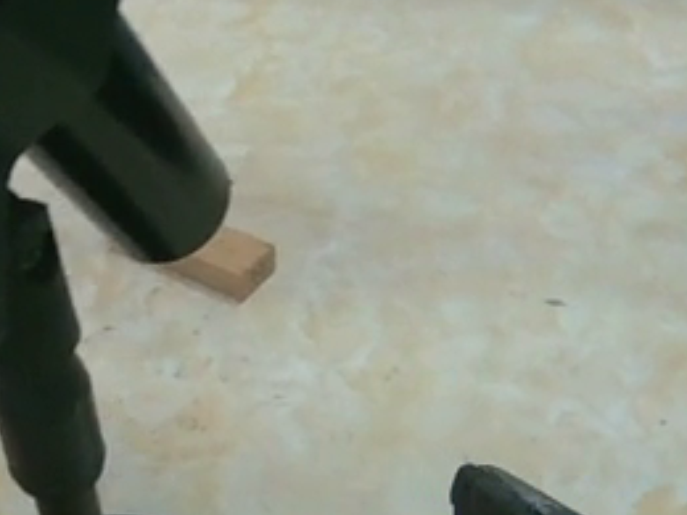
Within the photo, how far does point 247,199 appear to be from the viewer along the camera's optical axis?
21.25 inches

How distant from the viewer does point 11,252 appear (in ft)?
0.75

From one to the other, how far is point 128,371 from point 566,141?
0.801 feet

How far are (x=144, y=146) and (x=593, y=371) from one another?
10.23 inches

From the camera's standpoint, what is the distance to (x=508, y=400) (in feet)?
1.47

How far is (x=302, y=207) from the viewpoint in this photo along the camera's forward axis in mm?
535

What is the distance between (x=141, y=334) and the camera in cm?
47.0

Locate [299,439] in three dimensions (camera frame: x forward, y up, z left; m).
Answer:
(0.429, -0.068, 0.018)

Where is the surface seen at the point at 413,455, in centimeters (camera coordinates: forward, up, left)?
(42.6, -7.3, -2.4)

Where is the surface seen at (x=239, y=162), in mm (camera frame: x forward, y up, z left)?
(562, 46, 53)

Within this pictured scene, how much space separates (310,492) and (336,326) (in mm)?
86

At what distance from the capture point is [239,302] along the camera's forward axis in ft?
1.59

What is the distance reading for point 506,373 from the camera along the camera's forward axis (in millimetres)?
458

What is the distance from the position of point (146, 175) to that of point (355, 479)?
0.640 ft

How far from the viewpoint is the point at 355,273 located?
50.1 centimetres

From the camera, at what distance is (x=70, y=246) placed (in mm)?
512

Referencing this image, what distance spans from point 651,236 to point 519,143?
0.08 metres
